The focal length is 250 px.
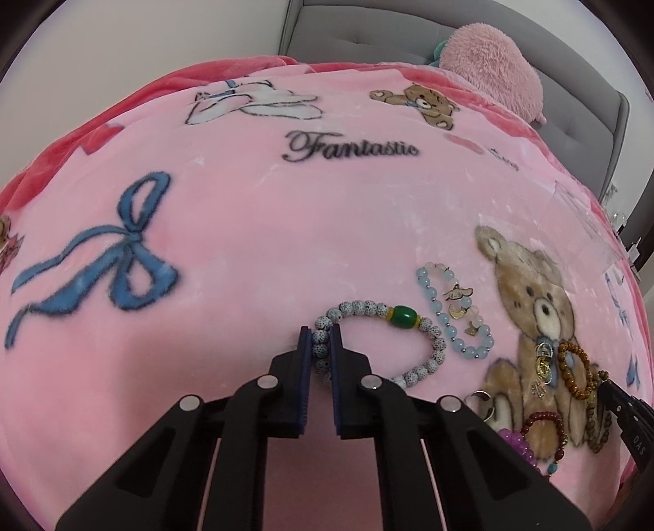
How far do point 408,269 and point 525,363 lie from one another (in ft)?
0.360

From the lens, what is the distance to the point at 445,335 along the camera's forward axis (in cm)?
13.2

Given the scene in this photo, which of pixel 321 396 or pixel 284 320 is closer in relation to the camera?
pixel 321 396

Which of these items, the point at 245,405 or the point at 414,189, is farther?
the point at 414,189

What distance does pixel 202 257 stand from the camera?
5.57 inches

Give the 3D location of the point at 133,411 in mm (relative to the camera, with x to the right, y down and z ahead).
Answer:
(-89, 64, 79)

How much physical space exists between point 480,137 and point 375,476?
0.586 m

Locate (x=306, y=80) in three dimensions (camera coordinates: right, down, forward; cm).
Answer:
(-3.7, -41.6, 41.7)

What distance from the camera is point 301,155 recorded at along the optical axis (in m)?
0.222

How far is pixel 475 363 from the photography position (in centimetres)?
12.2

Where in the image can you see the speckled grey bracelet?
[425, 326]

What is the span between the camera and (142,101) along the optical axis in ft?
0.970

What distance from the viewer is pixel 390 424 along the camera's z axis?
0.058m

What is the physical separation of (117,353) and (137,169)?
18.8 centimetres

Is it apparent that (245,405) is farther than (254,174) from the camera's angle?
No

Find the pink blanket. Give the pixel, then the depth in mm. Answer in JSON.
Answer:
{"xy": [254, 244], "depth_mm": 153}

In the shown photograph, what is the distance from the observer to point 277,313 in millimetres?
128

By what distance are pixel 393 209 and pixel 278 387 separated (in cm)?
16.7

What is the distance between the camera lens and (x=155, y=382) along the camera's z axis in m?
0.090
